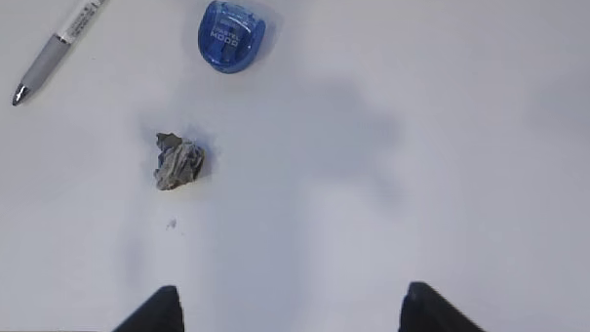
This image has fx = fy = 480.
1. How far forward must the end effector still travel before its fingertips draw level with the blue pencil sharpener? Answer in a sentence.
Looking down the gripper's axis, the fingertips are behind the blue pencil sharpener by 206 mm.
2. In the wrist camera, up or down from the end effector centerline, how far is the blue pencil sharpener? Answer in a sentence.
According to the wrist camera, the blue pencil sharpener sits relative to the claw's center line at 43 mm up.
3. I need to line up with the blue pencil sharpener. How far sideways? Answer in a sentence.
Relative to the jaws, the side-to-side position of the blue pencil sharpener is 30 mm to the left.
